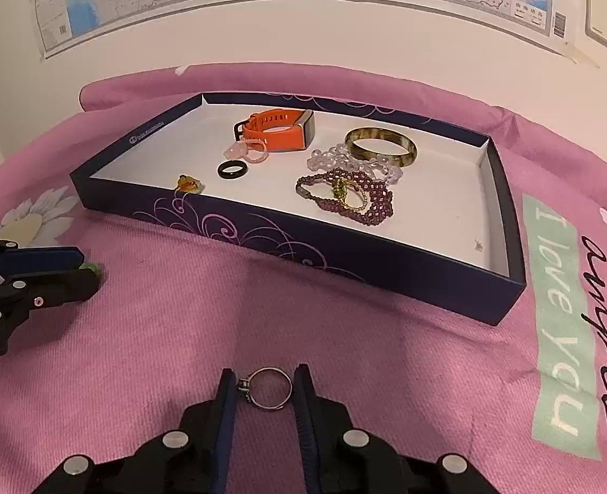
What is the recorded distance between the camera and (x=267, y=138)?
0.250 m

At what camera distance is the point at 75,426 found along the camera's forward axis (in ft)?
0.321

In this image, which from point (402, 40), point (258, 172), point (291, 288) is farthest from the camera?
point (402, 40)

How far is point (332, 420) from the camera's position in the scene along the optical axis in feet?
0.279

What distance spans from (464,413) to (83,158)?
39.0 centimetres

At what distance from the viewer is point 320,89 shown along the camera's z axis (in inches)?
14.06

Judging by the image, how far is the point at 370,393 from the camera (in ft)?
0.388

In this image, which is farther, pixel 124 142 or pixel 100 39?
pixel 100 39

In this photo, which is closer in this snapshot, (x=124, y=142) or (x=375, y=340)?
(x=375, y=340)

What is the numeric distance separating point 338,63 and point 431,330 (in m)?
0.336

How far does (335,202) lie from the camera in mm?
206

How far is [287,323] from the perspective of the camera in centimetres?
14.2

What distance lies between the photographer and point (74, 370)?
0.387ft

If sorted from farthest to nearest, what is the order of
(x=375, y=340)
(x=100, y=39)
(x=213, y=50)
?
(x=100, y=39) > (x=213, y=50) > (x=375, y=340)

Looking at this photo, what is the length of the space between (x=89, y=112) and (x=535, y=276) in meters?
0.623

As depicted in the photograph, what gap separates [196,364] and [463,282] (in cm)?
12.2

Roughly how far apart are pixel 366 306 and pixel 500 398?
7.8 centimetres

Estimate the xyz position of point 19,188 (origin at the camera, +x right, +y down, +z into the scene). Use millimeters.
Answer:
(-315, -84, 263)

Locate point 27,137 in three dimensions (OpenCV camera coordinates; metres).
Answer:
(-0.849, -0.401, 0.726)

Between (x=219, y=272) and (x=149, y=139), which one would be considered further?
(x=149, y=139)

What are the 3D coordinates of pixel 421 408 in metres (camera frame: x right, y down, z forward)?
(0.049, 0.062, 0.112)

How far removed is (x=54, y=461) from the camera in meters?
0.083

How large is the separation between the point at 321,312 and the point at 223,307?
4.6cm
